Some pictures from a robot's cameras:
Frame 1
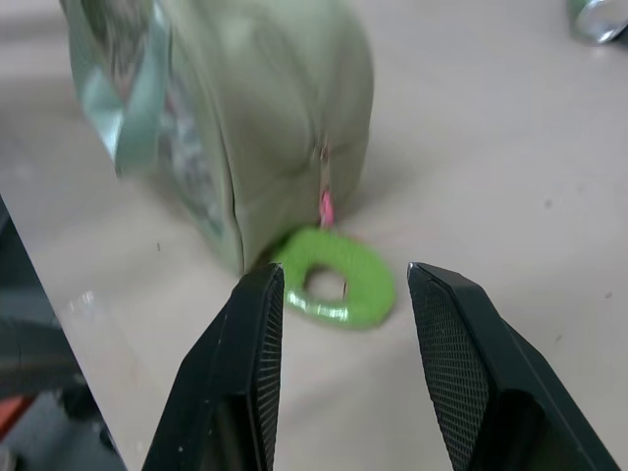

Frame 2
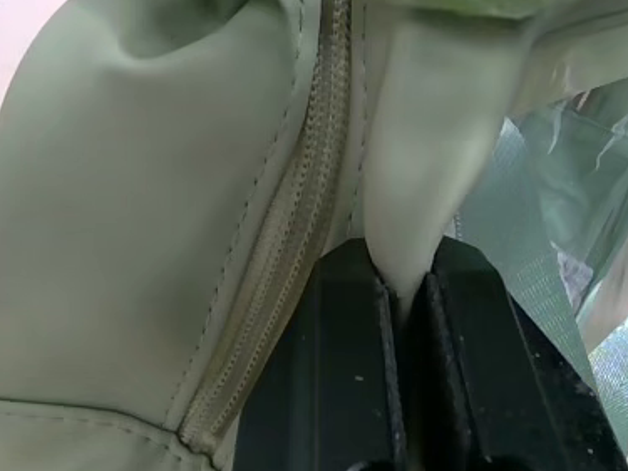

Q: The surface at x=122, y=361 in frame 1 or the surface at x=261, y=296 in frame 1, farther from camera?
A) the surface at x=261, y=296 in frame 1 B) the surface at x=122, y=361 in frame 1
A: B
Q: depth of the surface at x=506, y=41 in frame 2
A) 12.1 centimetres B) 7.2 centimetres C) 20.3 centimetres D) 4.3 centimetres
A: B
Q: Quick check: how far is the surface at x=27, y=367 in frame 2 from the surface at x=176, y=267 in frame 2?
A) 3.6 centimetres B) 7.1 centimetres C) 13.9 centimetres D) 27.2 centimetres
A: A
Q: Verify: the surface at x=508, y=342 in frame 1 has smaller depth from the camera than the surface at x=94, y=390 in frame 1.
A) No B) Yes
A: B
